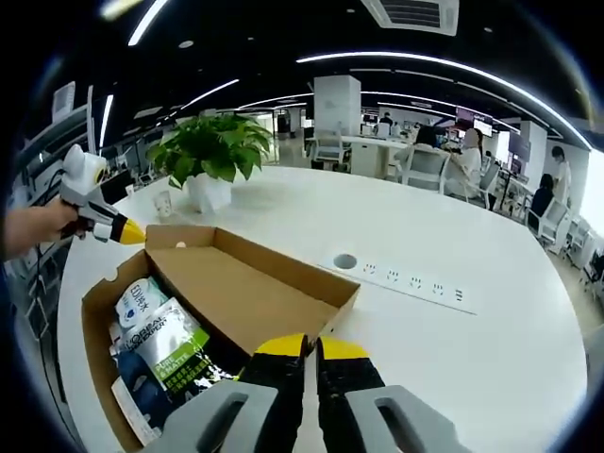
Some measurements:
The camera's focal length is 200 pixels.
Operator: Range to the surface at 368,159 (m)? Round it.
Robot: 2.71 m
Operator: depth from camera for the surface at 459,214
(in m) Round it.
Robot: 0.52 m
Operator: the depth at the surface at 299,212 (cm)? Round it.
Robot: 52 cm
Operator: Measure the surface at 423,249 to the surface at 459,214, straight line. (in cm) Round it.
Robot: 31 cm
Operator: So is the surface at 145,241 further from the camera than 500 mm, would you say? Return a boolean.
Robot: false
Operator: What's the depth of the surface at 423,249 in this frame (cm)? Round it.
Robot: 37 cm
